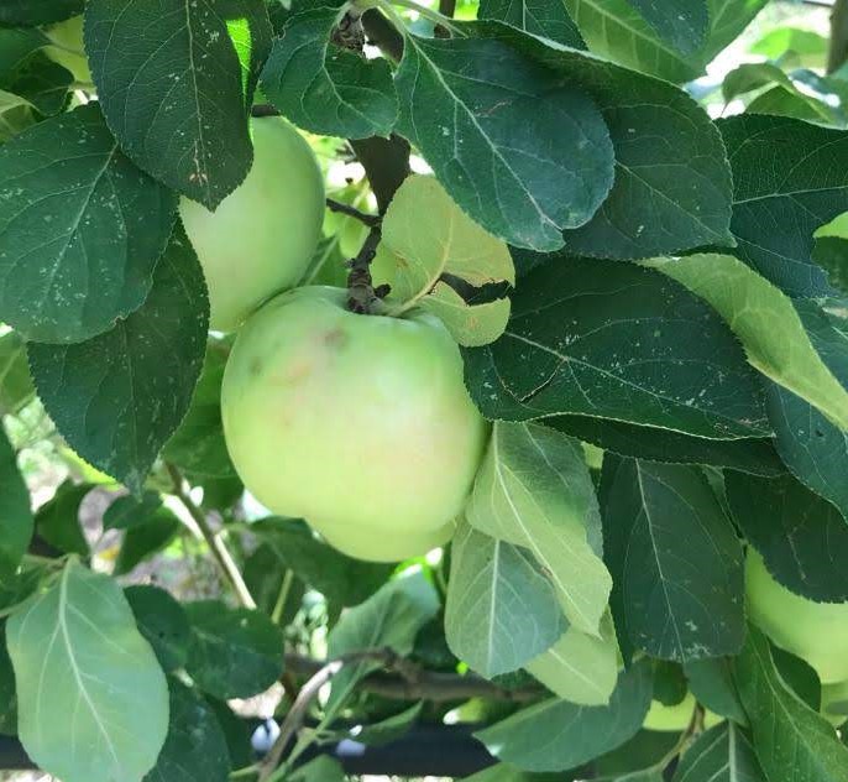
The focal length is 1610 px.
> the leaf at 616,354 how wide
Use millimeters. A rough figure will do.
41
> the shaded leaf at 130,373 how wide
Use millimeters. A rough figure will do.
47
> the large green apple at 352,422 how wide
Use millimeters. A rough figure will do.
71
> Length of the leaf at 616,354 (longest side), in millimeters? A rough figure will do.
78
